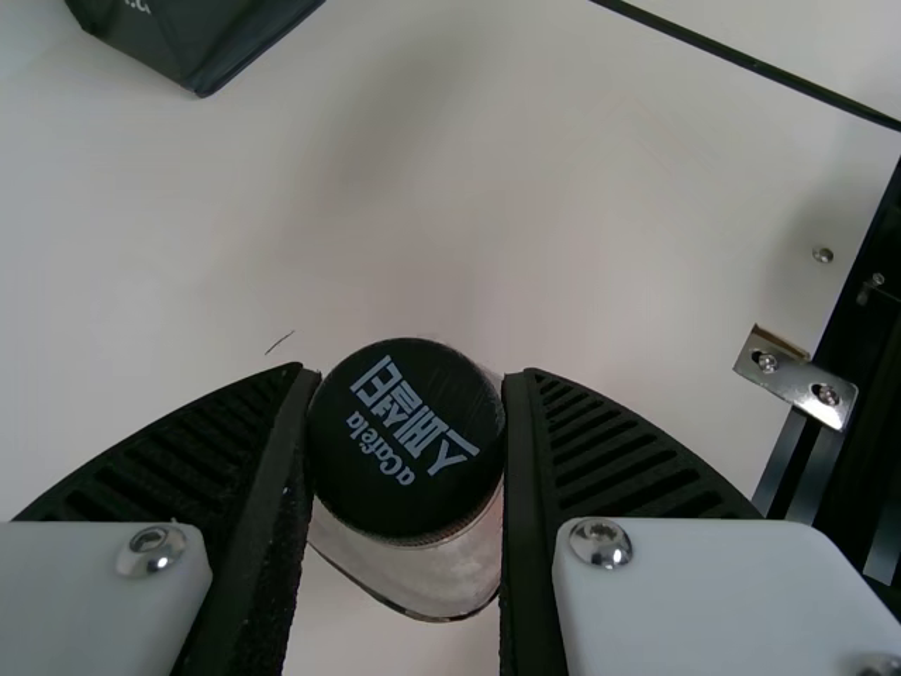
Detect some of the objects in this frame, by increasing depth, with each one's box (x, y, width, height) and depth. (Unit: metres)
silver screw: [115, 525, 72, 52]; 0.066 m
silver screw: [570, 518, 64, 52]; 0.067 m
silver screw: [814, 384, 26, 23]; 0.335 m
metal bracket: [733, 325, 126, 106]; 0.341 m
silver screw: [756, 352, 23, 21]; 0.342 m
black bag: [66, 0, 258, 97]; 0.399 m

